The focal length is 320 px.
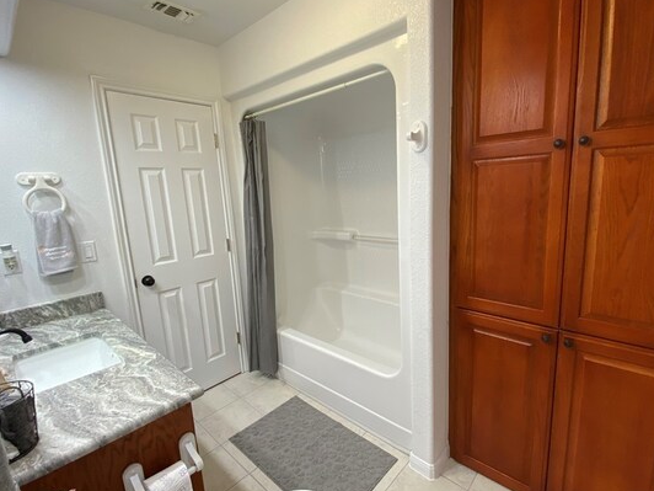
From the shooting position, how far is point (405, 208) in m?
1.46

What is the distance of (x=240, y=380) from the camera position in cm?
258

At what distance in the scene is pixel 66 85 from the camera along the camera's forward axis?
1816 mm

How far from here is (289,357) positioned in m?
2.38

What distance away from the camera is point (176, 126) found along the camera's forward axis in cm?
219

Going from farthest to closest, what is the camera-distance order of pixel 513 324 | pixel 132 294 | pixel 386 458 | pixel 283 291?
pixel 283 291, pixel 132 294, pixel 386 458, pixel 513 324

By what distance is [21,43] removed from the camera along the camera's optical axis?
1.68 m

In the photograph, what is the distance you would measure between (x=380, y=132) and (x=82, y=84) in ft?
6.32

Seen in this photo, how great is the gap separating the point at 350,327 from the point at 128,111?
2.27 metres

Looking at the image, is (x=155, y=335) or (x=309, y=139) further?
(x=309, y=139)

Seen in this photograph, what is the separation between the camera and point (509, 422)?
4.58 ft

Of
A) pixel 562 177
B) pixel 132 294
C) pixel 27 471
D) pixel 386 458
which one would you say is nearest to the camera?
pixel 27 471

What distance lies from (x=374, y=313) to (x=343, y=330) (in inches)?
15.5

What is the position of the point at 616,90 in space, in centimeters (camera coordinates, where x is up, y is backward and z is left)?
(52, -97, -97)

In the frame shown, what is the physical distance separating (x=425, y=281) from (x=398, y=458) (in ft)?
3.40

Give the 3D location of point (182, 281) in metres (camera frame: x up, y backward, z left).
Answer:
(-0.25, -2.32, 0.99)

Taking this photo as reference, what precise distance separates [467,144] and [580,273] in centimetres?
68

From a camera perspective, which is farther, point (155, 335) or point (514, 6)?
point (155, 335)

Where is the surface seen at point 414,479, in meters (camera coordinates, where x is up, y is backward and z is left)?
(-1.17, -1.58, -0.45)

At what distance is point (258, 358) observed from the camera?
98.2 inches

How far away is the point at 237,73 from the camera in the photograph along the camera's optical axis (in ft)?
7.11

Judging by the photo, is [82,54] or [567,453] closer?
[567,453]

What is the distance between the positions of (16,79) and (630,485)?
10.6ft
